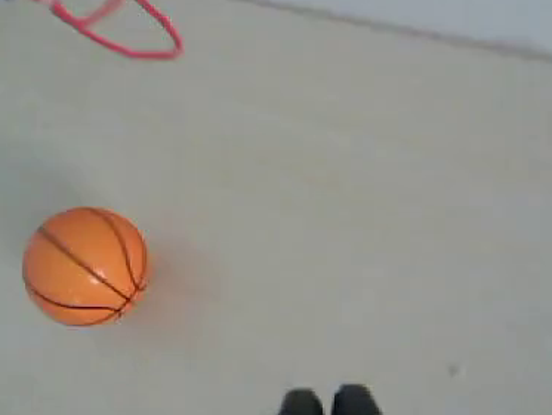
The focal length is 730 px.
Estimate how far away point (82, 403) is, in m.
0.387
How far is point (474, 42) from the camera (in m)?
0.339
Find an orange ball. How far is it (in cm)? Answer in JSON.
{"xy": [85, 270], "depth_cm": 32.9}
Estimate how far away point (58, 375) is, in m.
0.400
